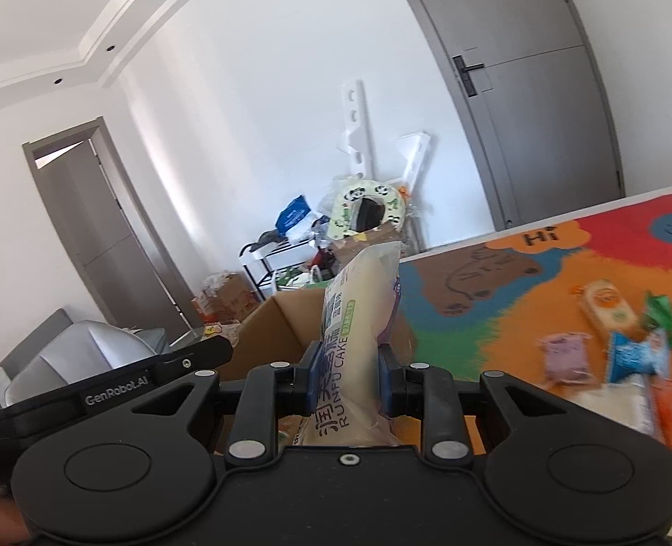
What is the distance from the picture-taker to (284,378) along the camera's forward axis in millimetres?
100

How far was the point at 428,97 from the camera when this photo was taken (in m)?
1.588

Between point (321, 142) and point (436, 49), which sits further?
point (321, 142)

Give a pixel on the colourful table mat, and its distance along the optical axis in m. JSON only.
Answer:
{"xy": [501, 313], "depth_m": 0.345}

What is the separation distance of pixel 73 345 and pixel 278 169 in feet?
5.426

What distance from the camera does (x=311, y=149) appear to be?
195.1 centimetres

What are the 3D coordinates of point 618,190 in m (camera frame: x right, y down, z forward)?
(1.590, -0.462, 1.434)

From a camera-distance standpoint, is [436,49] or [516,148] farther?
[516,148]

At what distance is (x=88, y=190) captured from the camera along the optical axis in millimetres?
2167

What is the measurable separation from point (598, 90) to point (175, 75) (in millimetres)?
2641

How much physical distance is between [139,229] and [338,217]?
1.739 m

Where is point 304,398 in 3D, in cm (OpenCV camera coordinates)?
(-0.9, 3.6, 9.5)

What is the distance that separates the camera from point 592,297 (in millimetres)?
259

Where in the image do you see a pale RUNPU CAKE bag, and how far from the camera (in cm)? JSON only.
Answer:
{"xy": [358, 313], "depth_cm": 13.7}

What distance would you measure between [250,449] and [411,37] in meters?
1.906

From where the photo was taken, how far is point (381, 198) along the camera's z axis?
1.637m

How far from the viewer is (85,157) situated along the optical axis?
6.993ft

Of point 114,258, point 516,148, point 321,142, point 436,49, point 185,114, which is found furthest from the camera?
point 114,258

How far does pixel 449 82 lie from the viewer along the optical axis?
1.514 meters
